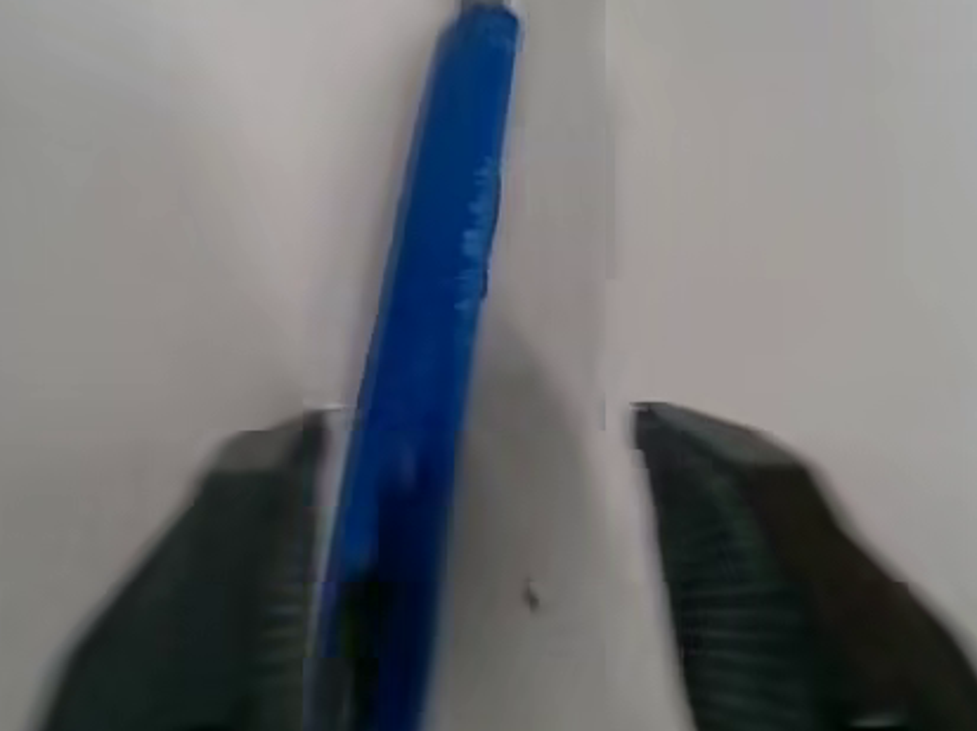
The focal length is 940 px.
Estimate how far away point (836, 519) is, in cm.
7.5
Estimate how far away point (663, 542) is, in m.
0.090
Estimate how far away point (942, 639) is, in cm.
6.5
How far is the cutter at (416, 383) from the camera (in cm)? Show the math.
True size ≈ 1.3 cm
Edges: (364, 376), (467, 391)
Size in the image = √((467 − 364)² + (391 − 376)²) = 104 px
Distance = focal length × true size ÷ size in the image = 940 × 1.3 ÷ 104 = 11.8 cm
